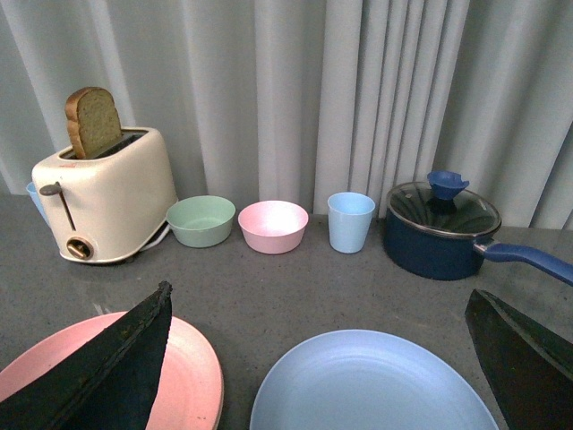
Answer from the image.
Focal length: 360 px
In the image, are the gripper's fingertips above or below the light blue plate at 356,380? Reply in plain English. The gripper's fingertips appear above the light blue plate at 356,380 in the image.
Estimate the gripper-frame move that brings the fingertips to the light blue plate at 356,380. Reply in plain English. I'd say 3 in right, 11 in down and 7 in forward.
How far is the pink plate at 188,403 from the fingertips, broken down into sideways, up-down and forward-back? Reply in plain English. 4 in left, 10 in down and 5 in forward.
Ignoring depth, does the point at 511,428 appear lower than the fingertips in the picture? Yes.
